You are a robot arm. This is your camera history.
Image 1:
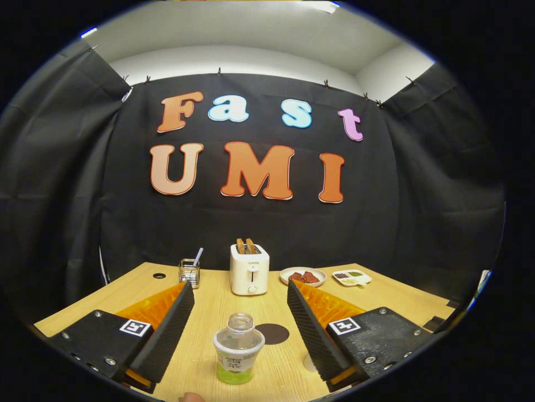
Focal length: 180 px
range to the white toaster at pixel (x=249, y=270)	53.1 cm
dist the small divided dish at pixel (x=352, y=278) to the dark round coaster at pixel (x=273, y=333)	47.9 cm
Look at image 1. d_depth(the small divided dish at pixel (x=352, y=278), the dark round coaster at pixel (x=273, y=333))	32.7 cm
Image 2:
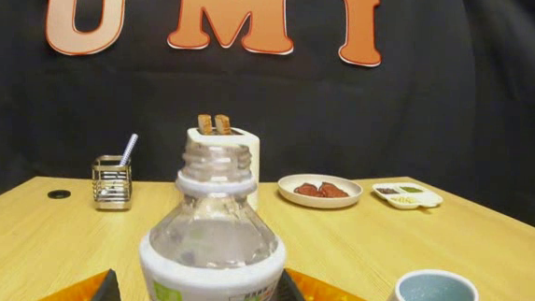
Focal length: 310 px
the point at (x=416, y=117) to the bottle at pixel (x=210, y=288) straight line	106.3 cm
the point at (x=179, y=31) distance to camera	74.2 cm
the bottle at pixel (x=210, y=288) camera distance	10.2 cm
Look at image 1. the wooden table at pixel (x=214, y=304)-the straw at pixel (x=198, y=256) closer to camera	The wooden table
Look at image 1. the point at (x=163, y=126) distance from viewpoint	84.0 cm
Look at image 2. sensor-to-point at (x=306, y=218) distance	55.7 cm
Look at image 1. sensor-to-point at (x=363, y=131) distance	110.2 cm
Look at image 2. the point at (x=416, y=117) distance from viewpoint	99.1 cm
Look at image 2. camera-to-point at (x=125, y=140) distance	76.1 cm
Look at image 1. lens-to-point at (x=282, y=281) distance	64.8 cm
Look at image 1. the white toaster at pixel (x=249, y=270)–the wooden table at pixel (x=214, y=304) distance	16.9 cm
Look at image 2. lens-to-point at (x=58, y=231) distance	39.3 cm
